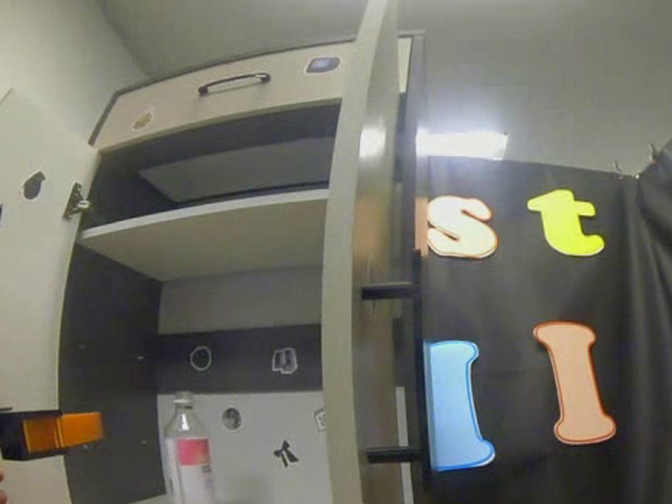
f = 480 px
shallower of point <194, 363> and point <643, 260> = point <194, 363>
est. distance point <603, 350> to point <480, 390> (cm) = 32.7
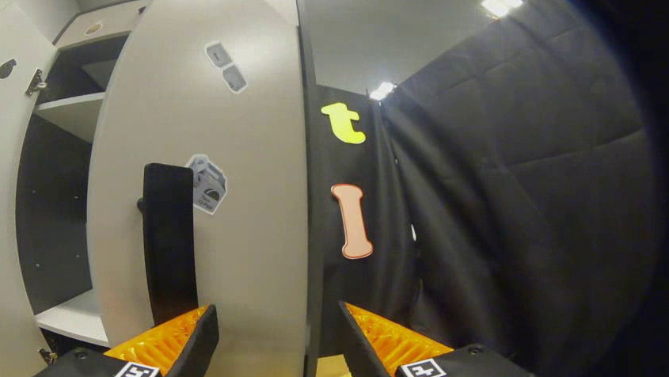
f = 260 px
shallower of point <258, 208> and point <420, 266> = point <258, 208>
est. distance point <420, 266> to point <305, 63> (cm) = 99.8
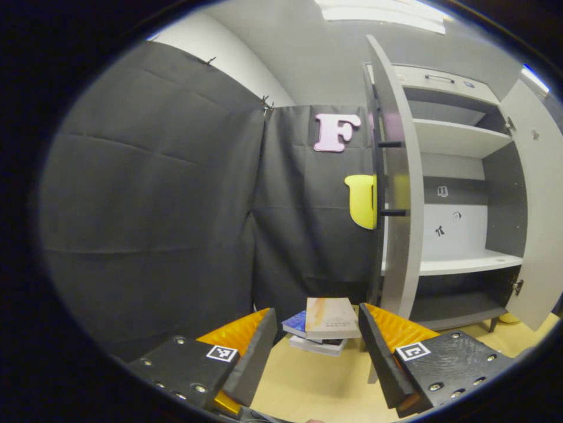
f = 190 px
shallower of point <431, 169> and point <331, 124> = point <431, 169>
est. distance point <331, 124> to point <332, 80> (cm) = 182.0
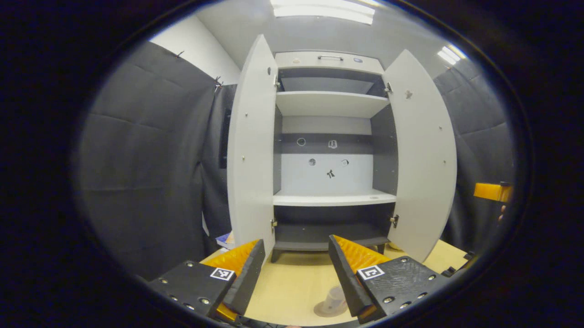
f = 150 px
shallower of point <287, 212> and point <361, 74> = point <361, 74>
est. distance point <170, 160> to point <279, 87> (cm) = 85.6
